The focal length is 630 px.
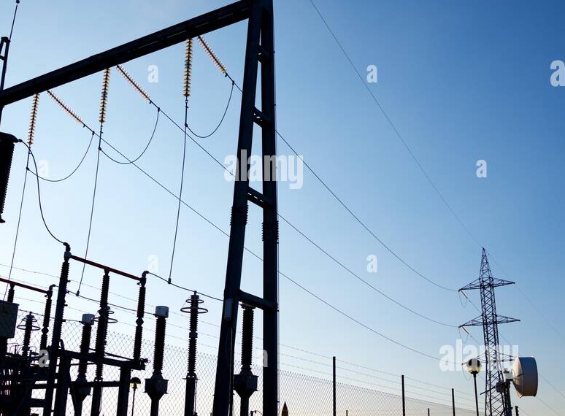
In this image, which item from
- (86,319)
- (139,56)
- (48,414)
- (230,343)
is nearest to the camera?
(230,343)

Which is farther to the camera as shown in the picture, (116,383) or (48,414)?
(116,383)

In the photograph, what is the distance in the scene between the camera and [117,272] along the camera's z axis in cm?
2377

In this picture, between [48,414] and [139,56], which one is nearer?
[48,414]

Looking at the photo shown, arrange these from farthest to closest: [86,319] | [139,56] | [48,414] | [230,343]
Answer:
1. [86,319]
2. [139,56]
3. [48,414]
4. [230,343]

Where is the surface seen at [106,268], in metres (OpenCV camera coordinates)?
(-6.62, 2.26, 23.48)

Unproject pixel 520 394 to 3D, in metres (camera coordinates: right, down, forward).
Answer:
(7.98, 6.27, 21.46)

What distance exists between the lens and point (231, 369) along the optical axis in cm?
955

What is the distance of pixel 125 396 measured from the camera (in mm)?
15083

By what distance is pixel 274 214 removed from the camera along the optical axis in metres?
12.1

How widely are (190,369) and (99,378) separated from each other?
236cm

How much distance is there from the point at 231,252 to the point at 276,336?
6.77 ft

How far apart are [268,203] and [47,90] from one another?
7.09 meters

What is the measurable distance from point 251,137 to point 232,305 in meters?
3.20

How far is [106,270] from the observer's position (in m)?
24.3

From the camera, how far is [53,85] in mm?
15233

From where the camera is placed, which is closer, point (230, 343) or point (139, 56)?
point (230, 343)

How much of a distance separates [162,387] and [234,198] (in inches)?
353

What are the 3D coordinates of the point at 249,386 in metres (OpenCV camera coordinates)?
(-0.58, 3.06, 10.81)

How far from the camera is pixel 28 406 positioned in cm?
1079

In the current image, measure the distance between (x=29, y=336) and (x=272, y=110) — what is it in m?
13.8

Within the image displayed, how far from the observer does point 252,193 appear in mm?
11705

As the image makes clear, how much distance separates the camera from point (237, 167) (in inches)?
438
